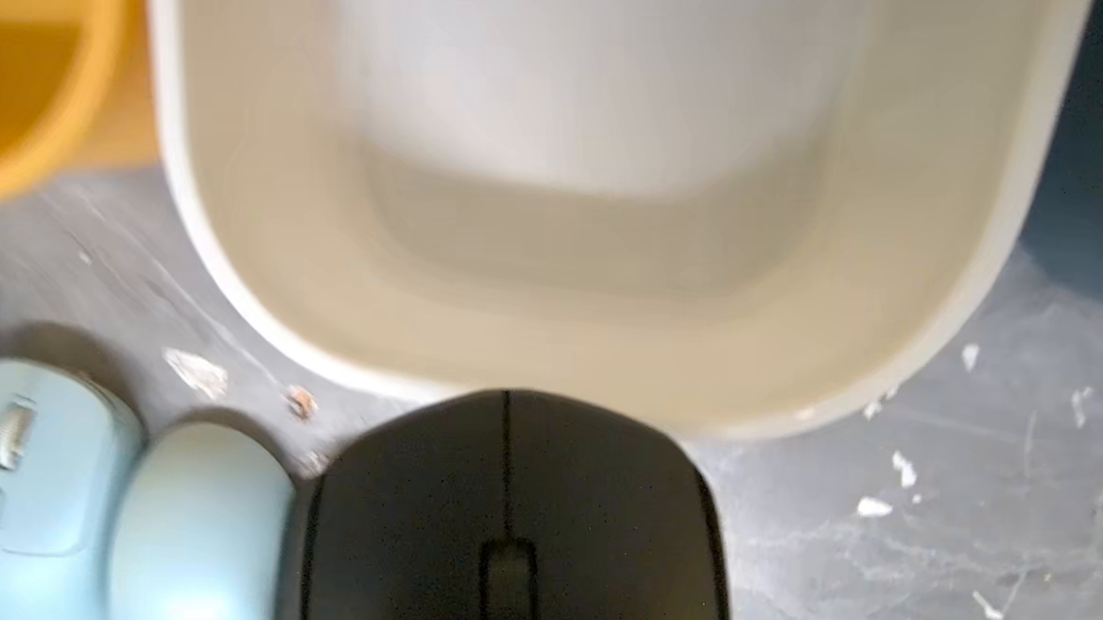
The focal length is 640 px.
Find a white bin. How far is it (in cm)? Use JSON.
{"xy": [602, 128], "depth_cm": 17.2}
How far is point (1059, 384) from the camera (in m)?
0.174
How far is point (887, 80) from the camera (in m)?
0.160
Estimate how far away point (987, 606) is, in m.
0.195
